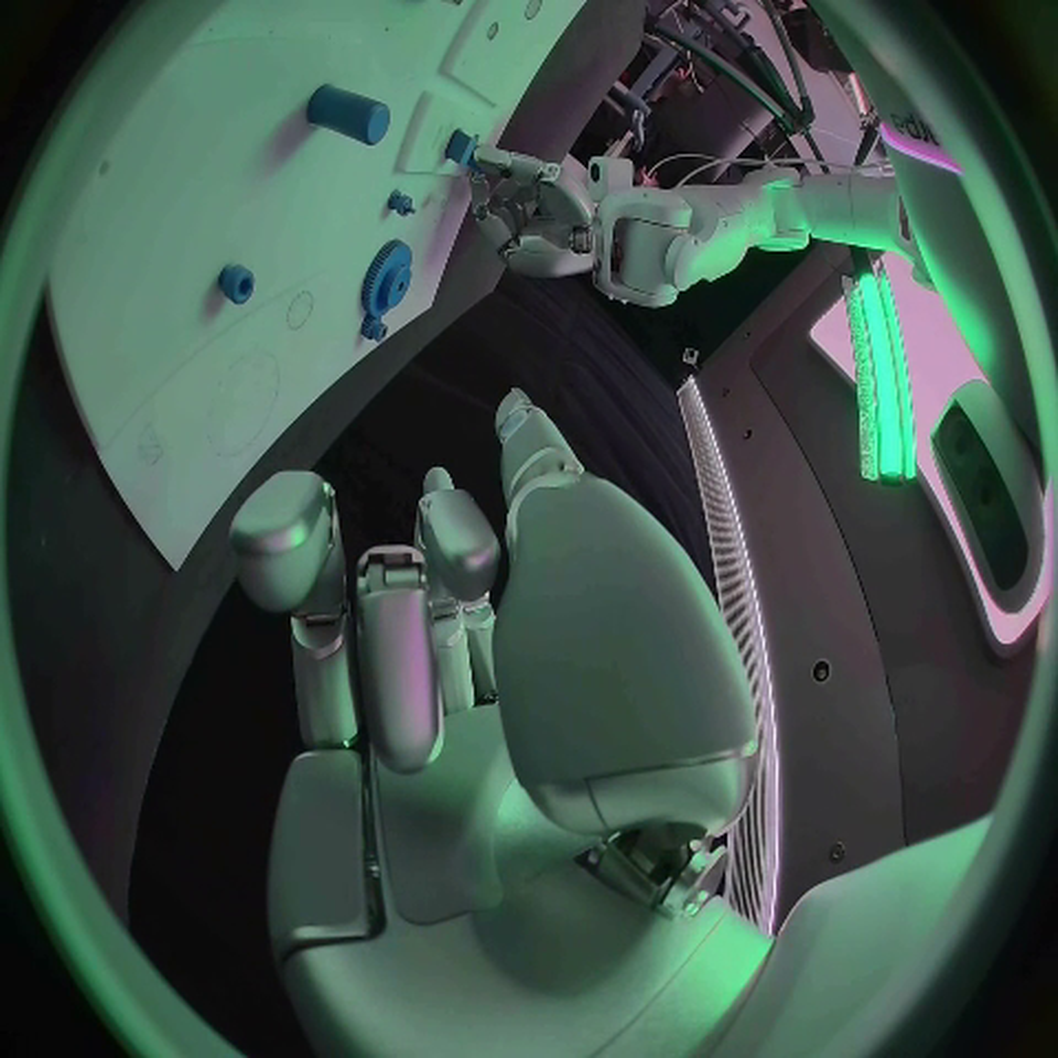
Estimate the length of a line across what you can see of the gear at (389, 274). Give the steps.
Real size ≈ 6.0 cm
Edges: (369, 316), (405, 245)
Size in pixels = √((405 - 369)² + (316 - 245)²) = 80 px
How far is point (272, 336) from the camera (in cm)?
13.5
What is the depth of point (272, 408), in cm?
17.1
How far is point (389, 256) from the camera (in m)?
0.19
